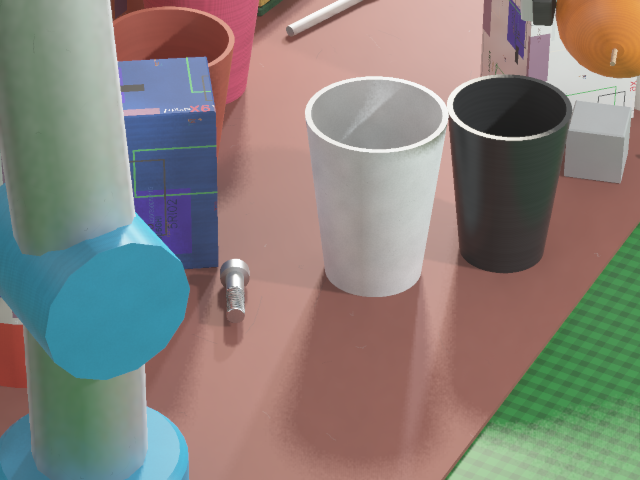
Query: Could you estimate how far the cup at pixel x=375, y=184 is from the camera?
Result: Roughly 1.36 m.
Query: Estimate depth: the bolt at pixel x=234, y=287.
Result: Depth: 1.39 m.
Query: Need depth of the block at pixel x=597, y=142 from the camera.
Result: Looks like 1.48 m.
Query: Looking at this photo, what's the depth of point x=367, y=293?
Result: Depth: 1.41 m.
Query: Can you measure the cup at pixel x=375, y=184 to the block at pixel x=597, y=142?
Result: I get 0.18 m.
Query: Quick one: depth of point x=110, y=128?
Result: Roughly 1.12 m from the viewpoint.
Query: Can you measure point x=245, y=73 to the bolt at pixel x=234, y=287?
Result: approx 0.21 m
